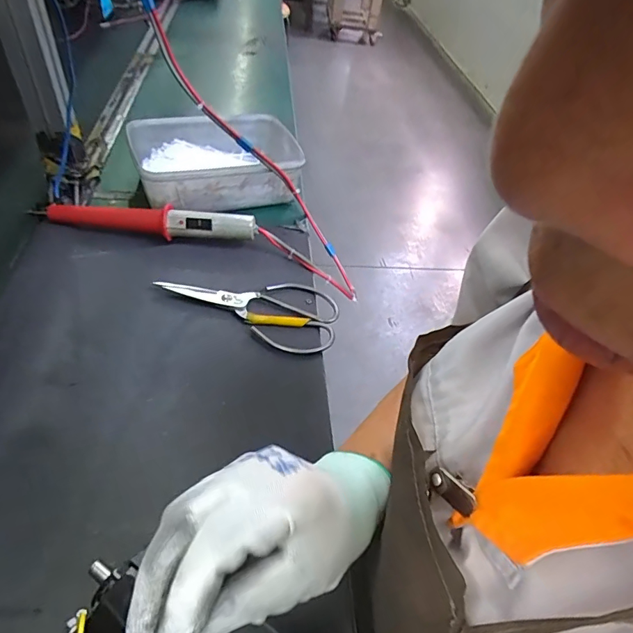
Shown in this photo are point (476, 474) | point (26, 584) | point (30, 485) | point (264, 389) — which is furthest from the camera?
point (264, 389)

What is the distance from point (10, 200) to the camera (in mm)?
615

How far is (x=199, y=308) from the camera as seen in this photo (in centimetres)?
47.7

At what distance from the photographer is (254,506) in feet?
0.647

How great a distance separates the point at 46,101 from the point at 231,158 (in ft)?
0.931

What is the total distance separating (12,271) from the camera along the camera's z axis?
481 millimetres

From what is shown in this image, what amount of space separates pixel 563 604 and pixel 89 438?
1.152ft

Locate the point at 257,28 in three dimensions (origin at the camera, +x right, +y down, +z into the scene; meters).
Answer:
(-0.184, -0.890, 1.436)

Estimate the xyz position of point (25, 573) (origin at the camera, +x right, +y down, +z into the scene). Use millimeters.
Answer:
(-199, 176, 287)

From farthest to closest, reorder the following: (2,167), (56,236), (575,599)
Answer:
(2,167) > (56,236) > (575,599)

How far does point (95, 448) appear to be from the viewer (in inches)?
14.06

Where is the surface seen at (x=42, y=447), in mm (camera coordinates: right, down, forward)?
(-223, 107, 348)

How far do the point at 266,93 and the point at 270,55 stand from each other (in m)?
0.089

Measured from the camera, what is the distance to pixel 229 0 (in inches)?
58.05

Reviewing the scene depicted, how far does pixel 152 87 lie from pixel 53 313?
657 mm

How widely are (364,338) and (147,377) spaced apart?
1099 mm

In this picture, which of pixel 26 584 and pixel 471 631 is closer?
pixel 471 631

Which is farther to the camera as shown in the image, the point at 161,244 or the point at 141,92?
the point at 141,92

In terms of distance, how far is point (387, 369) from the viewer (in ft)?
4.621

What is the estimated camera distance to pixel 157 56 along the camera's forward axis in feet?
3.428

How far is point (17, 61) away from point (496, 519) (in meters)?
0.735

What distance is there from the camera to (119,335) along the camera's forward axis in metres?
0.452

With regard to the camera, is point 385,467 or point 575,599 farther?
point 385,467
